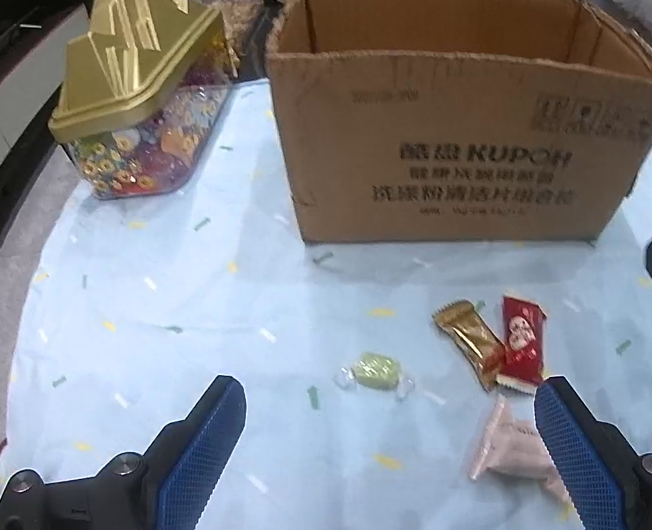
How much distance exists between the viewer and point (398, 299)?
0.875 ft

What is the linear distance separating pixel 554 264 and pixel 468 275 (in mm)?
69

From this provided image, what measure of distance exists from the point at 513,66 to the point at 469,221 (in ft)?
0.396

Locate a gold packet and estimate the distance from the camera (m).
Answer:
(472,341), 0.235 m

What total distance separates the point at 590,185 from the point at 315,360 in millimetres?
211

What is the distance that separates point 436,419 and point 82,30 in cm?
176.9

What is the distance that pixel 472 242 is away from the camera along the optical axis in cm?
28.4

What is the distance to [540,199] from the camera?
238mm

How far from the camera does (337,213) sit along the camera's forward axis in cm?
26.7

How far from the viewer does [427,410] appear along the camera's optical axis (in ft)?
0.729

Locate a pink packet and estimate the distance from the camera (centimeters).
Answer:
(505, 451), 17.8 centimeters

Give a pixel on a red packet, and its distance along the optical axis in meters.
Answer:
(523, 341), 0.217 meters

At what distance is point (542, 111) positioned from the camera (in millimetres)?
182

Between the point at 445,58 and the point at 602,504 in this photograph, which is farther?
the point at 445,58

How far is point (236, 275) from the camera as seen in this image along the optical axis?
29.4 cm

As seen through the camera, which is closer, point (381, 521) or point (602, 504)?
point (602, 504)

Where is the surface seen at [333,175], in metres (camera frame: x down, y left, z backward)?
(-0.053, -0.004, -0.239)

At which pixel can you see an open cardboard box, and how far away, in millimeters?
[462,138], 206 millimeters

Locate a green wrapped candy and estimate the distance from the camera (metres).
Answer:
(373, 371), 0.234 metres

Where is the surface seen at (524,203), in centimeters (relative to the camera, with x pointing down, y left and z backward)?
(-4.1, -12.9, -24.3)

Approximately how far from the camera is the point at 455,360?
23.8 centimetres

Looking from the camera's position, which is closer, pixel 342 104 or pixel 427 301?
pixel 342 104
